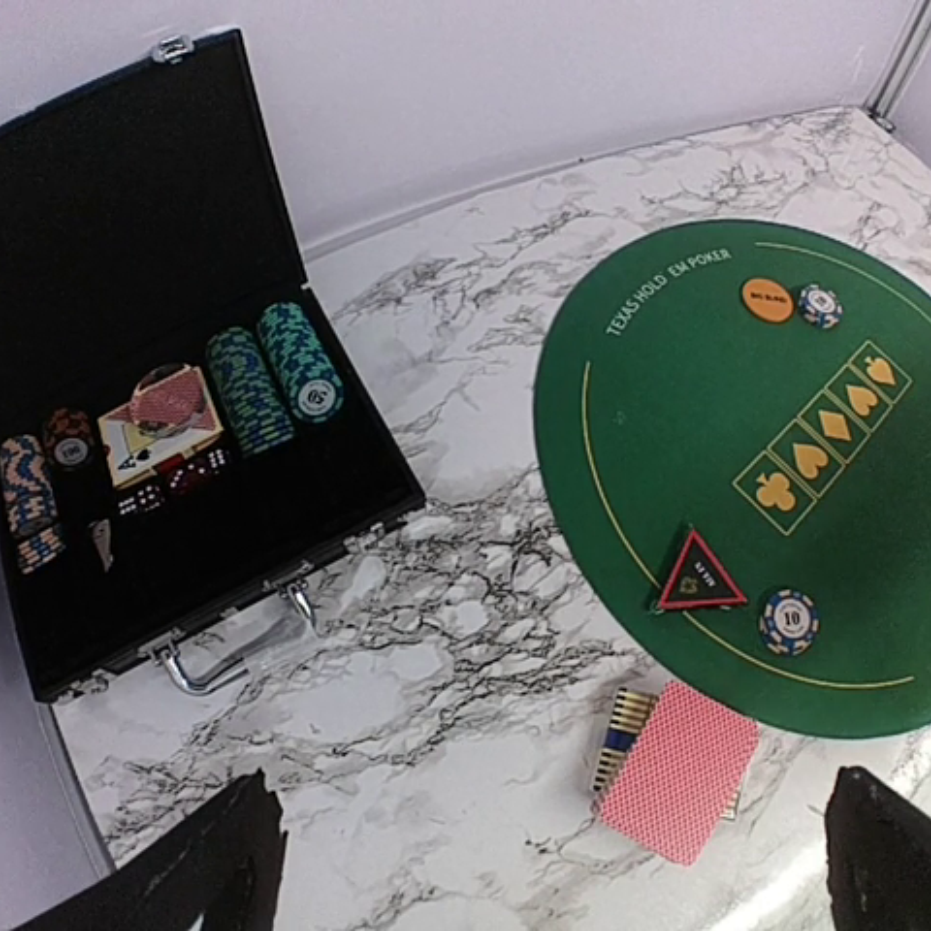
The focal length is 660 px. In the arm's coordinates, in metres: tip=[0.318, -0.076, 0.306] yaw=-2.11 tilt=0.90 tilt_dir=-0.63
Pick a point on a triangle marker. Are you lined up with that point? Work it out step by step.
Triangle marker: pixel (699, 582)
Going straight down, the gripper lands at: (497, 790)
Error right in the image ≈ 0.130 m
Error up in the image ≈ 0.131 m
Image right, in the arm's axes = (cos(yaw), sin(yaw)) = (cos(-2.11), sin(-2.11)) = (-0.513, -0.858)
Image up, in the arm's axes = (-sin(yaw), cos(yaw)) = (0.858, -0.513)
Move = error right × image right + error up × image up = 0.130 × (-0.513, -0.858) + 0.131 × (0.858, -0.513) = (0.046, -0.179) m
Target = tip + move = (0.318, -0.076) + (0.046, -0.179) = (0.364, -0.255) m
Distance to move = √(0.046² + (-0.179)²) = 0.185 m
Lined up (within 0.02 m)? 0.185 ≥ 0.02, so no
